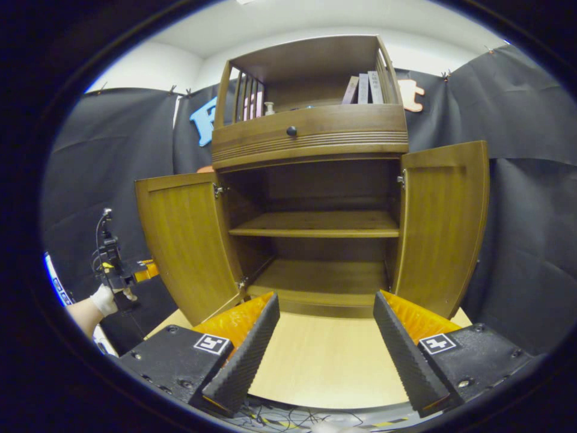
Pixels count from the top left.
- nearer the camera, the spot at (161, 183) or the spot at (441, 187): the spot at (441, 187)
- sensor-to-spot at (336, 141) distance: 16.9 inches
- the spot at (335, 262) camera distance: 34.5 inches
- the spot at (337, 250) distance from viewpoint: 34.3 inches
- the spot at (336, 141) to the spot at (446, 106) straight line: 43.1 inches
- closer to viewer the spot at (446, 106) vs the spot at (418, 194): the spot at (418, 194)
- distance between the spot at (337, 250) and the spot at (161, 183): 30.7 inches
